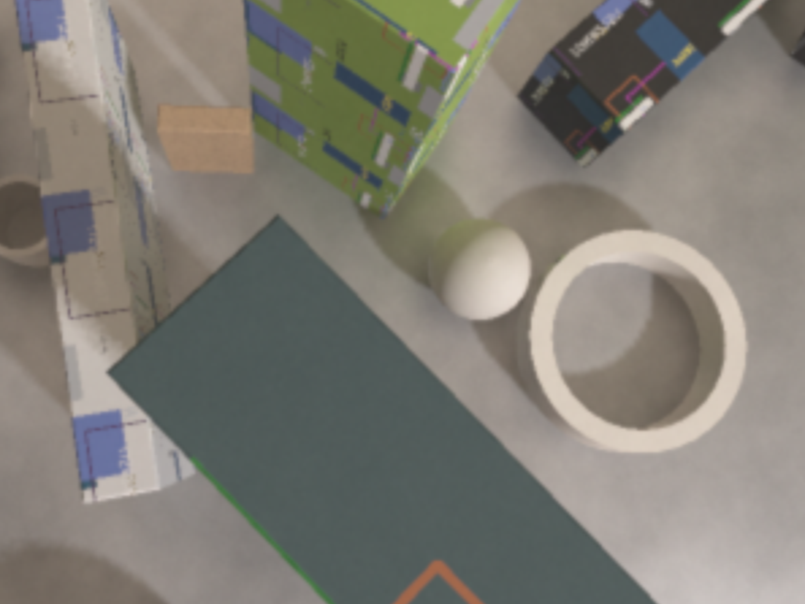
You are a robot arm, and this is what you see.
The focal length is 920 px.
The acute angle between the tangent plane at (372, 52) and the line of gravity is 0°.
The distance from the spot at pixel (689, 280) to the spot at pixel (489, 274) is 98 mm.
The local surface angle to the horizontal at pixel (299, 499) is 0°.
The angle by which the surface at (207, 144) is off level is 89°.
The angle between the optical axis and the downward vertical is 11°.
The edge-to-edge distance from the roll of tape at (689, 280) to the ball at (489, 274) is 6 mm.
